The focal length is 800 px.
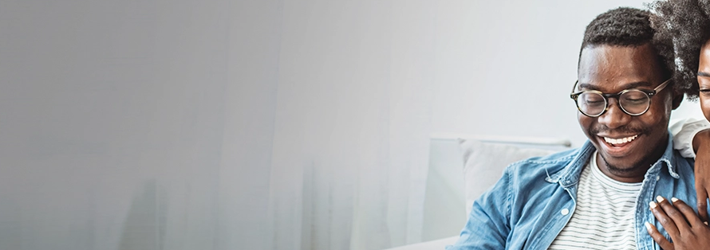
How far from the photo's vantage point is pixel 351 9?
2.15 meters

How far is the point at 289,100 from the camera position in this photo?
202 centimetres

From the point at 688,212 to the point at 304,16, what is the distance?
1121mm

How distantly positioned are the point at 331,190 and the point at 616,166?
93cm

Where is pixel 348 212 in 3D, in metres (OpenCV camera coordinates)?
(-0.02, 0.24, 2.17)

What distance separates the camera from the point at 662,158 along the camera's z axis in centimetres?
133

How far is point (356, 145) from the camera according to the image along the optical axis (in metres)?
2.18

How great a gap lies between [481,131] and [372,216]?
0.46 metres

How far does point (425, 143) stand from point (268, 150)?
1.96 ft

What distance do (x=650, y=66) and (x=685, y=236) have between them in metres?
0.29

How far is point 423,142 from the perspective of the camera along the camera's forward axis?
7.77 ft

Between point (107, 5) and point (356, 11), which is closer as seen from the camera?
point (107, 5)

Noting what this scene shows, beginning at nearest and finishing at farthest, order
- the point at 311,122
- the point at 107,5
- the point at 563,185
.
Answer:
the point at 563,185, the point at 107,5, the point at 311,122

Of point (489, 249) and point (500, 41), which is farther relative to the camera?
point (500, 41)

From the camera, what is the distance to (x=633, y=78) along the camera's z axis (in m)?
1.28

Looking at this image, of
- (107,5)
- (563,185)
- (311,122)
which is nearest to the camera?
(563,185)

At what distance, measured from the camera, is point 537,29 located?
90.1 inches

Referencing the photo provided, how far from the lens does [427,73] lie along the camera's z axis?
7.72 ft

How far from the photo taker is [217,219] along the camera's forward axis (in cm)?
186

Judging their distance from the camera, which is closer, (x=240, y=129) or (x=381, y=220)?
(x=240, y=129)

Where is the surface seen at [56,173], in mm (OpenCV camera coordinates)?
(-590, 97, 1624)

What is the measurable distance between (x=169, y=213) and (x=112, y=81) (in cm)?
32

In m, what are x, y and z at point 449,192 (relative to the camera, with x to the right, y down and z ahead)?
(0.29, 0.20, 2.40)
